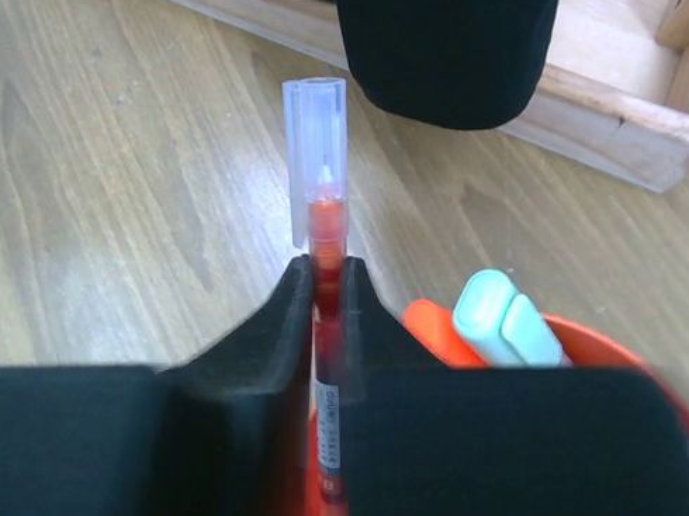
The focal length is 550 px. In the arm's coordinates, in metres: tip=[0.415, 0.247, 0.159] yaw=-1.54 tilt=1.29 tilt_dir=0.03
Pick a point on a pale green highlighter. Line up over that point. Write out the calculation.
Pale green highlighter: pixel (504, 317)
Where the gripper would land: (330, 271)
Error right in the image ≈ 0.050 m
Error up in the image ≈ -0.010 m
Image right, in the arm's axes = (cos(yaw), sin(yaw)) = (cos(-1.54), sin(-1.54)) = (0.031, -1.000)
Image up, in the arm's axes = (-sin(yaw), cos(yaw)) = (1.000, 0.031)
Move = error right · image right + error up · image up = 0.050 · (0.031, -1.000) + (-0.010) · (1.000, 0.031) = (-0.008, -0.050) m
Goal = tip + move = (0.415, 0.247) + (-0.008, -0.050) = (0.407, 0.197) m
Distance to move = √((-0.008)² + (-0.050)²) = 0.051 m
Lined up already (within 0.02 m)? 0.051 ≥ 0.02, so no
